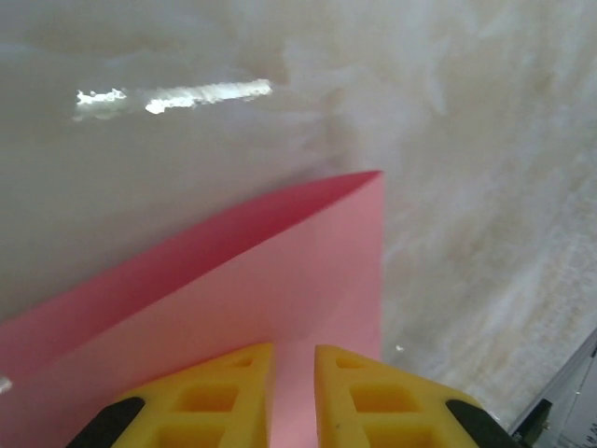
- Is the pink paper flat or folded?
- Folded
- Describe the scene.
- A folded pink paper lies on a glossy, mottled beige and grey surface, with a bright streak of reflected light above it. Two yellow gripper fingers with black parts reach in from the bottom edge. Part of a grey and black object with small printing shows at the lower right.
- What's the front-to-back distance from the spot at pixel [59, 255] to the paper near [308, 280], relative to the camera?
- 24 millimeters.
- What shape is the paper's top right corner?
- It comes to a sharp point.
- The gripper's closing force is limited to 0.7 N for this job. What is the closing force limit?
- 0.7 N
